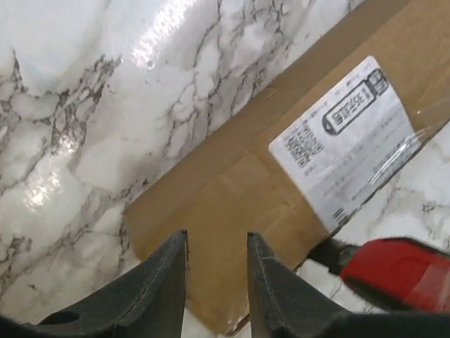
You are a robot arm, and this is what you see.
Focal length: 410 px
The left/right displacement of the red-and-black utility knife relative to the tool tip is 7 cm to the right.
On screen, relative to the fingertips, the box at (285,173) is higher.
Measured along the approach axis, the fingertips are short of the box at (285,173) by 6 cm.
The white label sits 11 cm from the gripper's fingertips.
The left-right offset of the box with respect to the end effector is 3 cm to the right.
